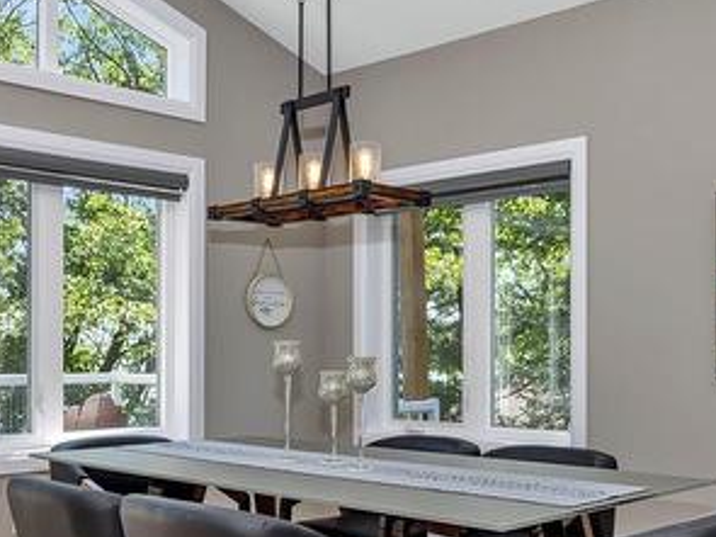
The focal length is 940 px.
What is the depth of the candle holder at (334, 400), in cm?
320.1
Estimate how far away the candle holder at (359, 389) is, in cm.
322.7
